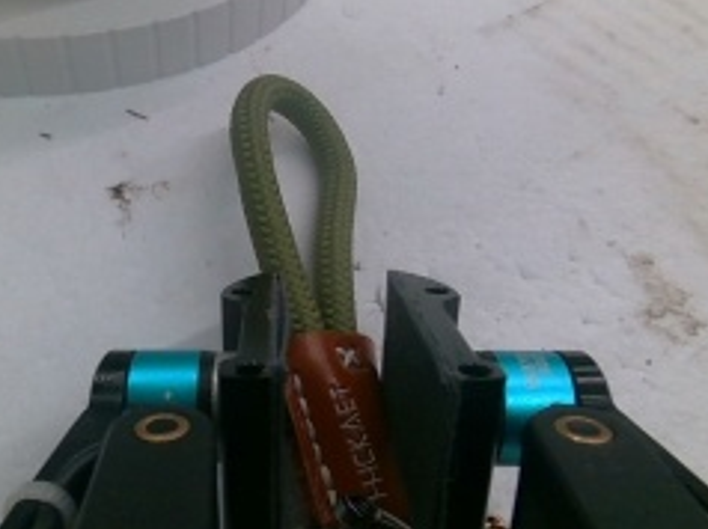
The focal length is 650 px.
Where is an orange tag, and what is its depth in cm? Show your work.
Location: (331, 384)
Edge pixels: (321, 334), (356, 494)
Apparent size = sqrt((356 - 321)^2 + (494 - 334)^2) = 164 px
Actual size ≈ 2.5 cm
Distance from the camera = focal length * actual size / apparent size = 650 * 2.5 / 164 = 9.9 cm
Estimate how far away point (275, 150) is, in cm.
14.8
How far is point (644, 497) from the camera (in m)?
0.061
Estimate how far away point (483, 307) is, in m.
0.133
